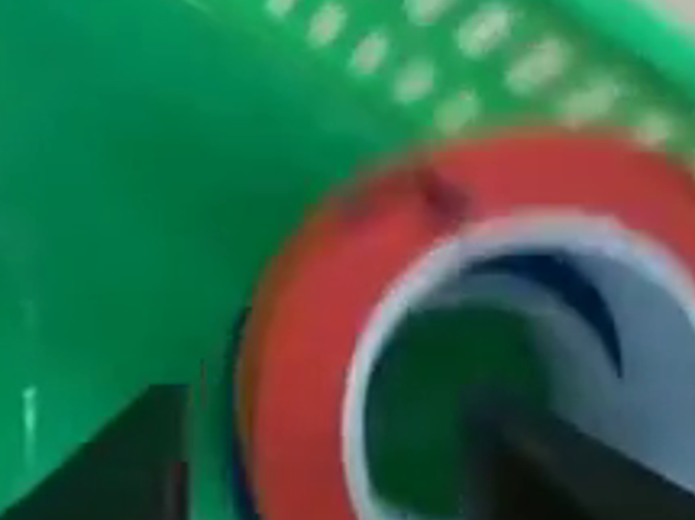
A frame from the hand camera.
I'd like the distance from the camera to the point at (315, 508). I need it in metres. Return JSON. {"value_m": 0.108}
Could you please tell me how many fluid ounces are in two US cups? Two US cups contain 16 US fluid ounces.
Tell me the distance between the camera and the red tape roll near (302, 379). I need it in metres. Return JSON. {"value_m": 0.107}
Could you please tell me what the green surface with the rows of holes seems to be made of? It seems to be made of plastic.
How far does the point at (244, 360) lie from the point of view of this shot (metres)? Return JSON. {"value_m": 0.111}
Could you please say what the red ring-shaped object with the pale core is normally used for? Sticking or sealing things
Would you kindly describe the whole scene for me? A red tape roll with a pale core sits in a green container that has rows of small holes along one side. There is some dark blue showing beneath the roll and inside its opening. Dark, blurry gripper fingers reach in from the bottom of the view.
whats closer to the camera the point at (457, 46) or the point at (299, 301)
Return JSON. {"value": "point at (299, 301)"}
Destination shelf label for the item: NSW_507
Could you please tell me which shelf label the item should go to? NSW_507
